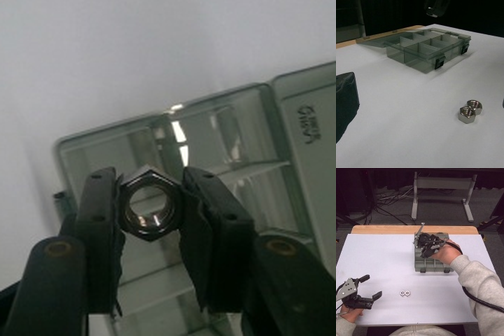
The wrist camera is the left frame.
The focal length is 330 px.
**Question:** Tell me the distance from the viewpoint to the point at (168, 26).
**Answer:** Around 22.8 cm.

**Question:** depth of the point at (113, 89)
**Answer:** Around 21.6 cm.

**Question:** how far away is the point at (158, 118) from the camera in this shot
**Answer:** Around 22.3 cm.

**Question:** How far into the scene is the point at (265, 110), counting from the camera?
**Answer:** Around 23.8 cm.

